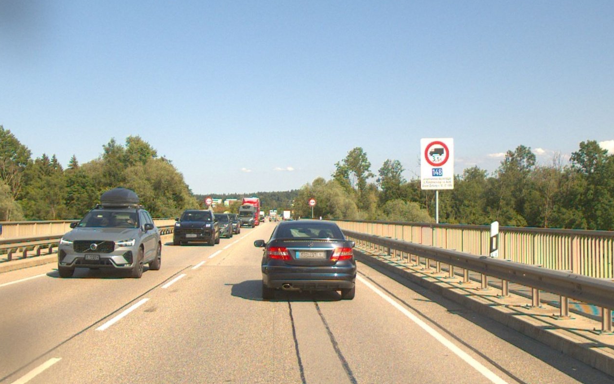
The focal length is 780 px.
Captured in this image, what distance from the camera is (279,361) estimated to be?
8297 millimetres

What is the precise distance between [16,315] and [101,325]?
5.83ft

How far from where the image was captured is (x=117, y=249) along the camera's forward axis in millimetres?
17980

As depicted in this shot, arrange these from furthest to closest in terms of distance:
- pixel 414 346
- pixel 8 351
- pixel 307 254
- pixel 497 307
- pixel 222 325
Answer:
pixel 307 254, pixel 497 307, pixel 222 325, pixel 414 346, pixel 8 351

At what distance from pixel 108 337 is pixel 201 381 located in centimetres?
303

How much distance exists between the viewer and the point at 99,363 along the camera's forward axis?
8.06m

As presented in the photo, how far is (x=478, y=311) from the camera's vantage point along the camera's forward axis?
41.4 feet

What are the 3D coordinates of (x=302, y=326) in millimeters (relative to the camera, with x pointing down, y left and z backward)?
(1796, 60, -10884)

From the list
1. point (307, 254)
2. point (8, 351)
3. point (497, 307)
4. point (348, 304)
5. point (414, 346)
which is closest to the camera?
point (8, 351)

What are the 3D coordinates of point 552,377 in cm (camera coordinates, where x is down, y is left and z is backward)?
(172, -238, -762)

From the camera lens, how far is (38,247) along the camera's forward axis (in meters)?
23.5

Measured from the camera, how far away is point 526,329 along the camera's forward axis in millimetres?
10220

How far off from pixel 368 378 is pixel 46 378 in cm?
303

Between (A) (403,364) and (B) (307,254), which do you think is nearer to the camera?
(A) (403,364)

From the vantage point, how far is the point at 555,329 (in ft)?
31.5

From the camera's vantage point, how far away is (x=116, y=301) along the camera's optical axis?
1386 centimetres

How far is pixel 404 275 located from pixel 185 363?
12.4m

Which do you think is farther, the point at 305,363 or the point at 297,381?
the point at 305,363

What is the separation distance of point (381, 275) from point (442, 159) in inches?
214

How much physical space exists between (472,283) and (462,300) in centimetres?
206

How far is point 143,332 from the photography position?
33.4 feet

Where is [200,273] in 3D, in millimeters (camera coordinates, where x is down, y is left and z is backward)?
(2084, 2863, -21009)

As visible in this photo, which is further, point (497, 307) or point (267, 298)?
point (267, 298)
